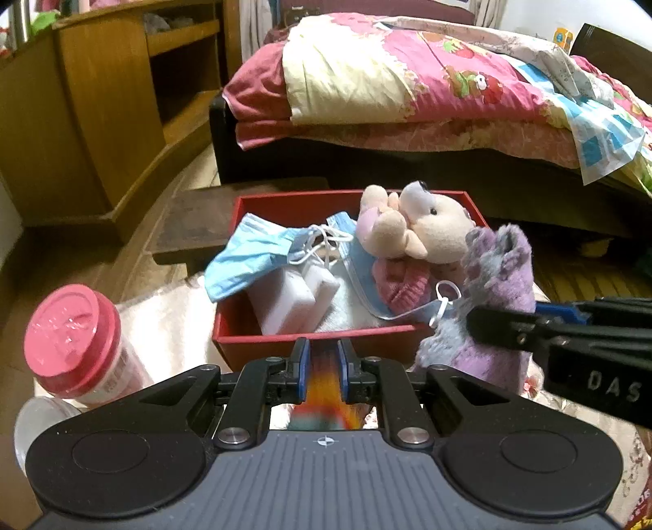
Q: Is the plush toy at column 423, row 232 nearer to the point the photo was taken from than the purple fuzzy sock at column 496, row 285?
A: No
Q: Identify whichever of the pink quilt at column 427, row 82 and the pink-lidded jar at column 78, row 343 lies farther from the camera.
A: The pink quilt
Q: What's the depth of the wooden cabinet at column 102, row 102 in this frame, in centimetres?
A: Approximately 47.5 centimetres
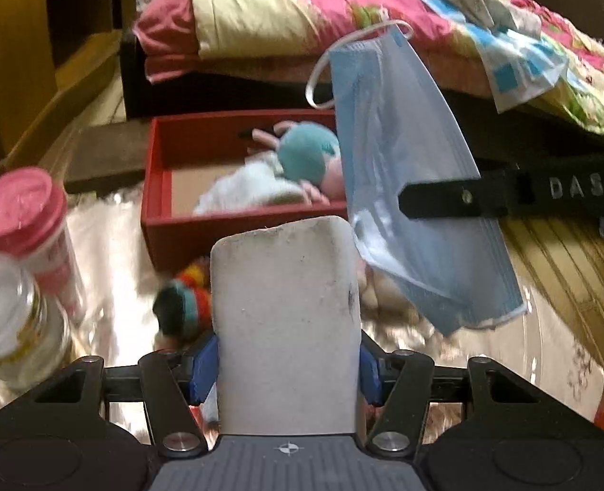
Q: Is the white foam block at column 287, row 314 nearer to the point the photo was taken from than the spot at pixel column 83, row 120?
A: Yes
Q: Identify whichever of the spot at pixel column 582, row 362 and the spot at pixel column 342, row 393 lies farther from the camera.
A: The spot at pixel column 582, row 362
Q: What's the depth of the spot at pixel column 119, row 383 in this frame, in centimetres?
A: Approximately 8.2 centimetres
